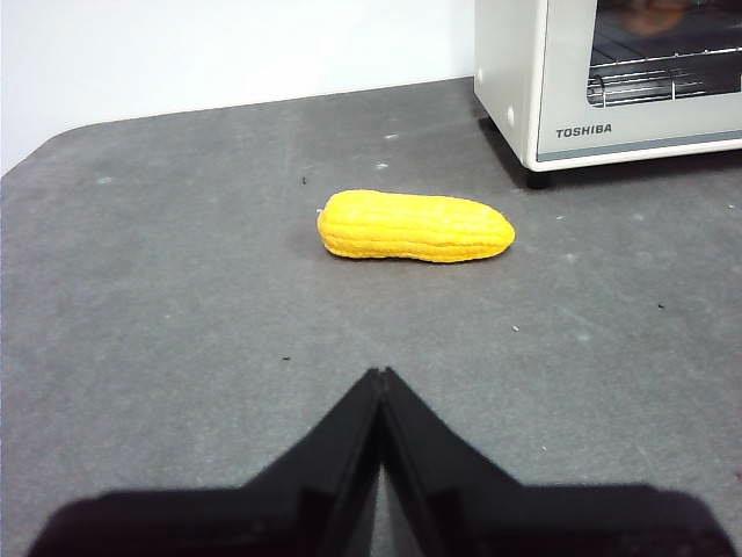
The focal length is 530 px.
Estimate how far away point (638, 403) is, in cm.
25.4
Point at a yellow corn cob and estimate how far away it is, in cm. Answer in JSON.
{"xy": [362, 223], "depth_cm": 35.7}
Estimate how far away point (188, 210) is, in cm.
47.4
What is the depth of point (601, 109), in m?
0.39
